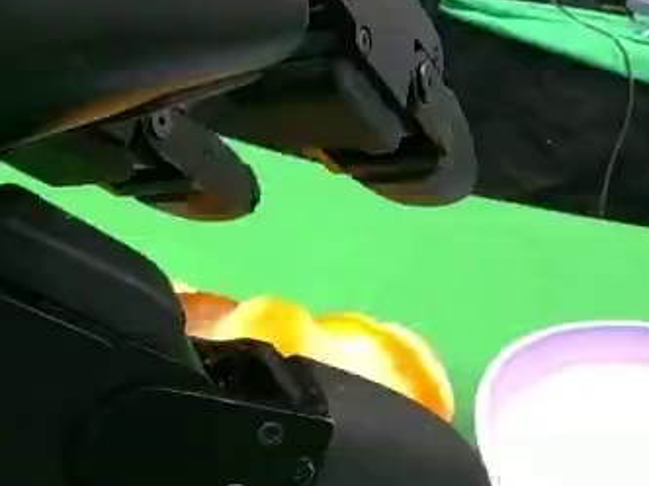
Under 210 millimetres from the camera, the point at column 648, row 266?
No.
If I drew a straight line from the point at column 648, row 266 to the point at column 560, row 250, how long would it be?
Approximately 51 millimetres.
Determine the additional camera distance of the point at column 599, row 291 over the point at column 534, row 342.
Approximately 145 millimetres.
